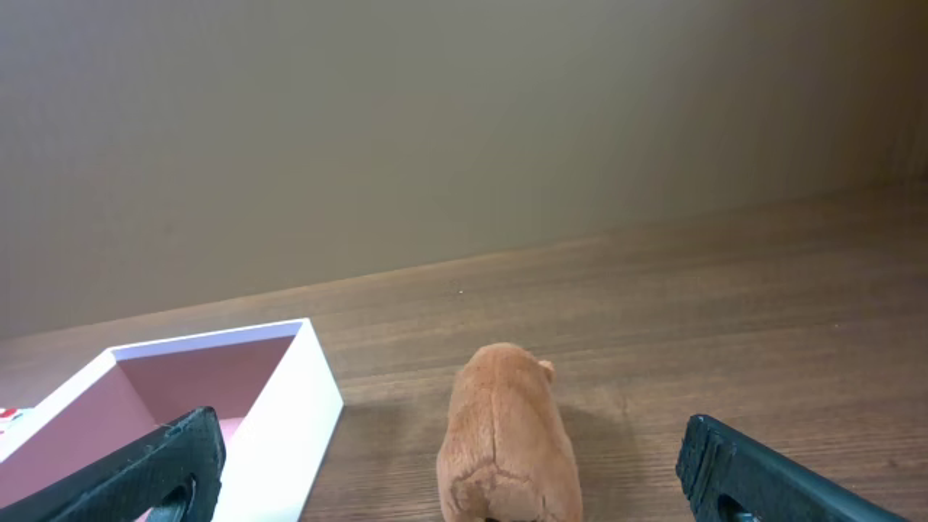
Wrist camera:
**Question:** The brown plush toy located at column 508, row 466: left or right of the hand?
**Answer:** Right.

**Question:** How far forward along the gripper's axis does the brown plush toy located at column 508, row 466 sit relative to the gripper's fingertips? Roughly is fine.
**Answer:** About 10 cm.

